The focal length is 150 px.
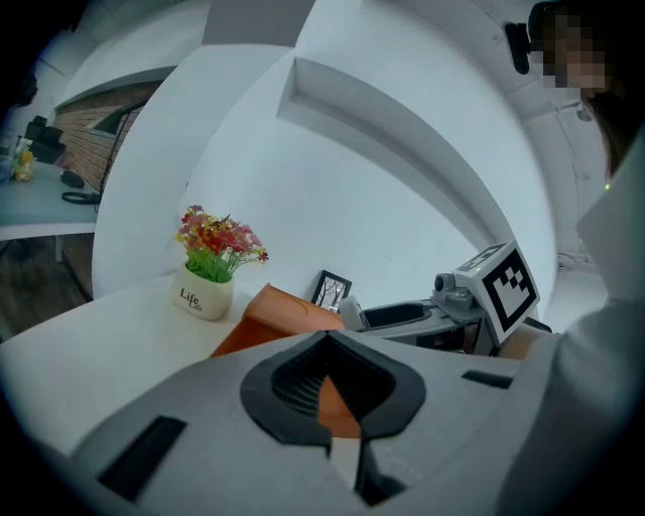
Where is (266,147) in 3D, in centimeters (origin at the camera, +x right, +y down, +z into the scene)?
(-19.1, -36.5, 42.2)

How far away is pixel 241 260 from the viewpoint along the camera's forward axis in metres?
0.272

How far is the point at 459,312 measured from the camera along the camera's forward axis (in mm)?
104

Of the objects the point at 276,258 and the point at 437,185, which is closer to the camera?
the point at 276,258

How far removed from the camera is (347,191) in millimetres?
484

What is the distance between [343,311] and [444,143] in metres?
0.627

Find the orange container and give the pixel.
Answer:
(278, 308)

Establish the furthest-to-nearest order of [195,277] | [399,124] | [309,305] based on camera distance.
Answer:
[399,124] → [309,305] → [195,277]

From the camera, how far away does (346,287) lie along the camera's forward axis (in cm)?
51.3

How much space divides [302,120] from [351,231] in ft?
1.425

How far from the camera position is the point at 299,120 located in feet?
1.387

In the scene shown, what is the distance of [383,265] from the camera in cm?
54.0

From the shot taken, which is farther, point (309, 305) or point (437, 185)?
point (437, 185)

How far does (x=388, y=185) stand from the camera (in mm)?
501

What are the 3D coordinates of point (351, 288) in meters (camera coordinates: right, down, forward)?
(0.096, 0.111, 0.529)

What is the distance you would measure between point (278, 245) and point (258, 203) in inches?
5.94

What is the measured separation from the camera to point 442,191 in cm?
53.9

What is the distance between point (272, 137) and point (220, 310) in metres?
0.535
